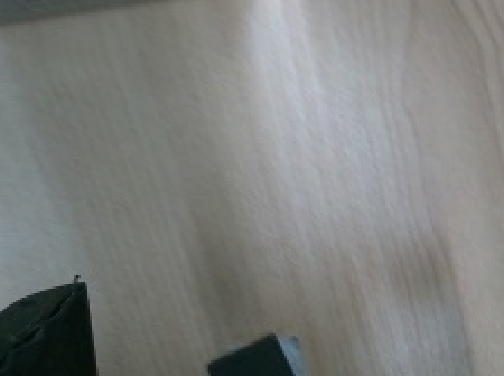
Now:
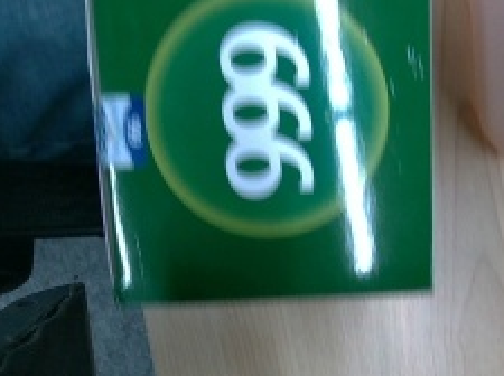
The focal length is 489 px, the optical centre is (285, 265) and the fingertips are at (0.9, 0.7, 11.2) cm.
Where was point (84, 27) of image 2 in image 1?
out of view
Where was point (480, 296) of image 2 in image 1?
[428, 33]
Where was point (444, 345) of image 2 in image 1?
[384, 116]
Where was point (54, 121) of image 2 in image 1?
out of view
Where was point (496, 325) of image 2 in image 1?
[458, 79]
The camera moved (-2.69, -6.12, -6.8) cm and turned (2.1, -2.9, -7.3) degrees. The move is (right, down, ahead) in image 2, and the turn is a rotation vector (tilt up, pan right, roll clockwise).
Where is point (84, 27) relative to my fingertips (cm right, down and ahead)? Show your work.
In image 1: out of view, so can't triangulate
Estimated depth ≈ 20.6 cm
Right of the camera ≈ -8.6 cm
Down from the camera ≈ -10.1 cm
Offset = (right, down, depth) − fingertips = (-8.6, -10.1, 20.6) − (0.9, 0.7, 11.2) = (-9.5, -10.8, 9.4) cm
Between the fingers? no
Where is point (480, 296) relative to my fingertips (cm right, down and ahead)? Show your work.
In image 1: (428, 33)
Lens distortion: small
With the camera's turn undone = (428, 33) rotated by (-2.1, 2.9, 7.3) degrees = (480, 72)
Parallax in y = 72 − 296 = -224 px
Pixels from centre = 72 − 265 = -193 px
Depth = (focal length × move down − pixels from centre × move ahead) / parallax = (489 × (-6.12) − (-193) × (-6.8)) / (-224) = (-2992.68 − 1312.4) / (-224) = -4305.08 / (-224) = 19.2 cm
Right of the camera = (x − centre x) × depth / focal length = (480 − 285) × 19.2 / 489 = 7.7 cm
Down from the camera = (y − centre y) × depth / focal length = (296 − 265) × 19.2 / 489 = 1.2 cm
Offset = (right, down, depth) − fingertips = (7.7, 1.2, 19.2) − (0.9, 0.7, 11.2) = (6.8, 0.5, 8.0) cm
Between the fingers? no
